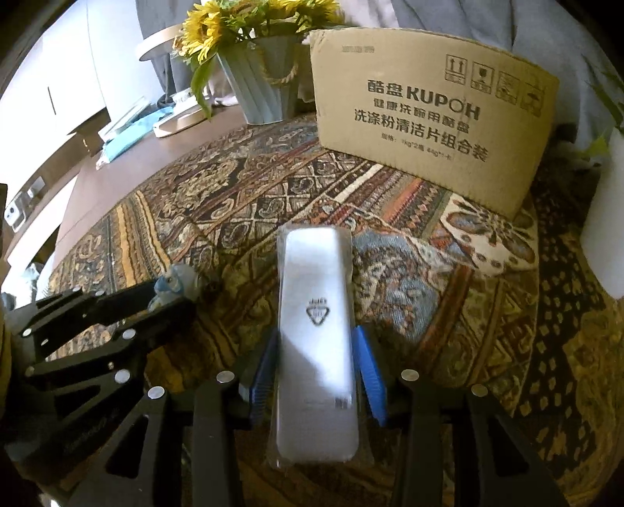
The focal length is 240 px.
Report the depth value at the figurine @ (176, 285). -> 12 centimetres, roughly.
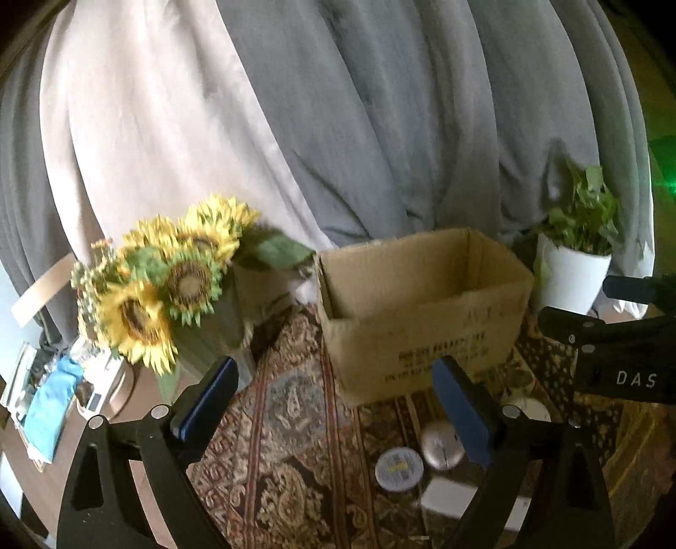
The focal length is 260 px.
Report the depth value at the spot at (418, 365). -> 27 centimetres, roughly.
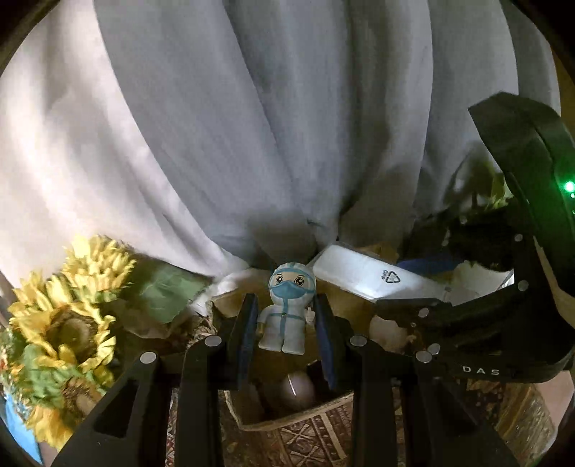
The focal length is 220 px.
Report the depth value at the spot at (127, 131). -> 19 centimetres, roughly.
